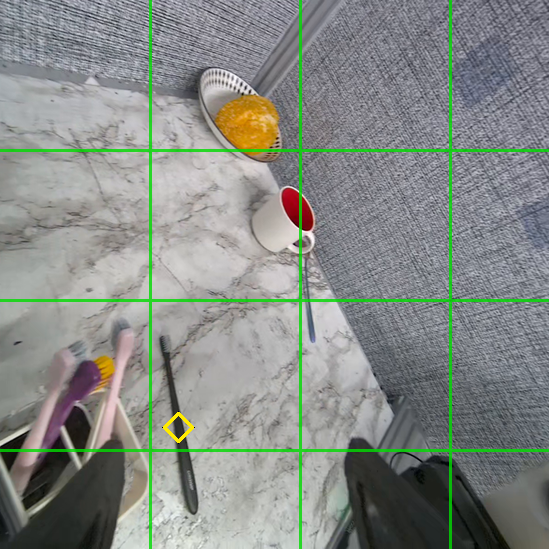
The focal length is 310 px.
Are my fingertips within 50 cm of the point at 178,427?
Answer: yes
